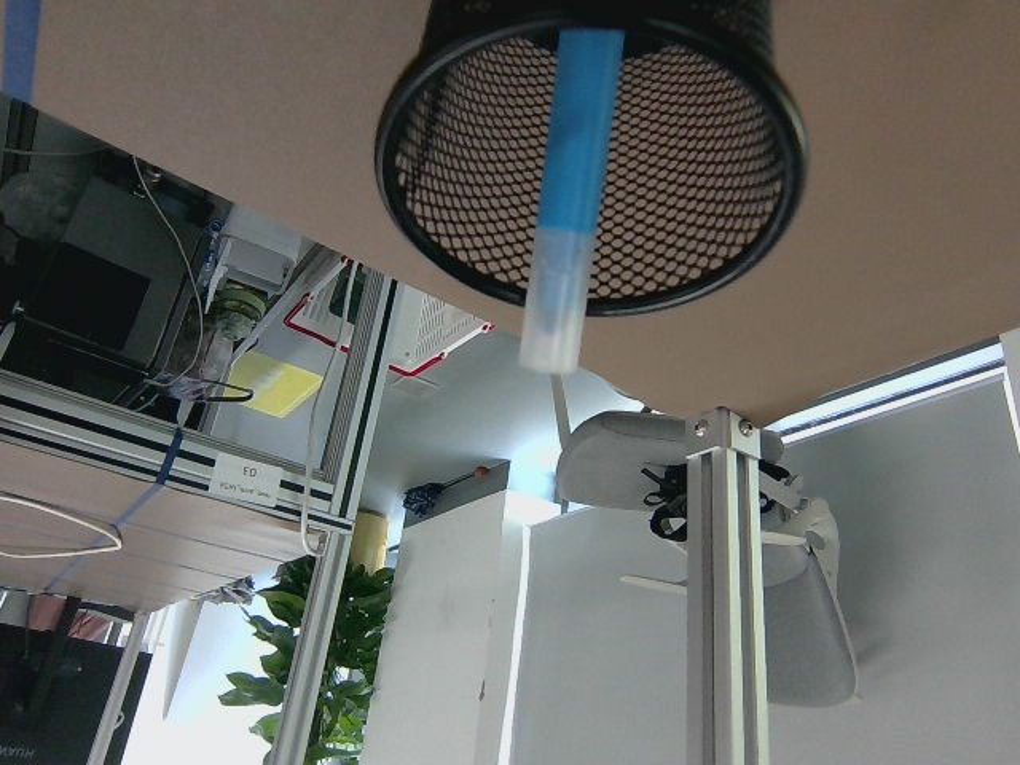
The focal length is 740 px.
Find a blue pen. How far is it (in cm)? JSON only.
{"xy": [566, 176], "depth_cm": 15.5}
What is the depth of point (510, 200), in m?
0.204
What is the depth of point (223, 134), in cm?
28.8
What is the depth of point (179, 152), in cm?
29.9
